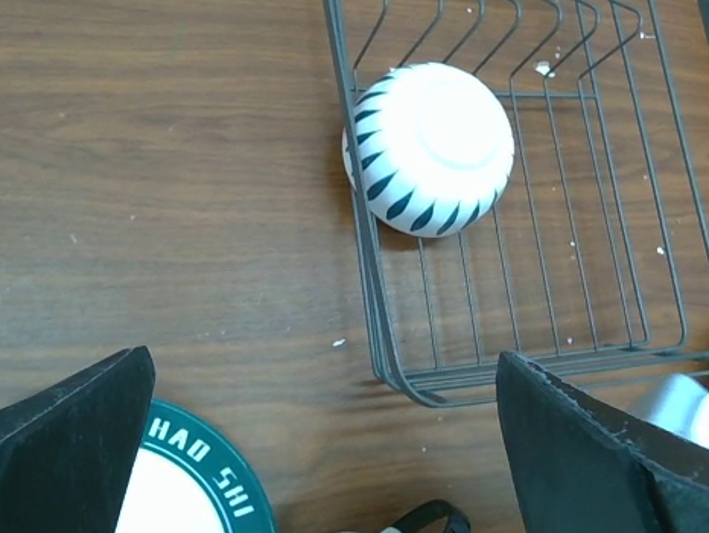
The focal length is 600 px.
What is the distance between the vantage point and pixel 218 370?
1.180 ft

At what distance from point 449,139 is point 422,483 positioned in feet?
0.711

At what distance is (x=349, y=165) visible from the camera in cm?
38.1

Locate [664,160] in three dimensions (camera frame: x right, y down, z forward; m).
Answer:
(0.259, -0.088, 0.491)

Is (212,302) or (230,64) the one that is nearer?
(212,302)

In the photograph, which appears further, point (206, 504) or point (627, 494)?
point (206, 504)

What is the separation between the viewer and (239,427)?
356 mm

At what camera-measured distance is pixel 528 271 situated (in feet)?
1.421

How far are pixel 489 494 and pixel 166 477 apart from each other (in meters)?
0.206

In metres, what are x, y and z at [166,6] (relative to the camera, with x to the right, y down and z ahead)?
(-0.127, -0.175, 0.398)

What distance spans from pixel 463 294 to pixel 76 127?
0.274 meters

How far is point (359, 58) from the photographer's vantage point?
428 millimetres

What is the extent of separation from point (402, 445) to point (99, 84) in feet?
0.987

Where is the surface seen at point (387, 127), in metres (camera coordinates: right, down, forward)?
(0.019, -0.082, 0.350)

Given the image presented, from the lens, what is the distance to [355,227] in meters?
0.400

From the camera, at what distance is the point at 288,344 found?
374mm

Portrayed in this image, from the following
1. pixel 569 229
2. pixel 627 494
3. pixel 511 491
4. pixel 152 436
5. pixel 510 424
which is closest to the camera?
pixel 627 494

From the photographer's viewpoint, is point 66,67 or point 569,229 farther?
point 569,229

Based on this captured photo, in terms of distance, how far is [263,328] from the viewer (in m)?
0.373

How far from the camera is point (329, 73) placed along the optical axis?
1.381ft

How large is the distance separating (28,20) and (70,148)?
0.292 ft

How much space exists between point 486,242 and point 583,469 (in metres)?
0.344

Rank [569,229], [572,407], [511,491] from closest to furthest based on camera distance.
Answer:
[572,407] < [511,491] < [569,229]
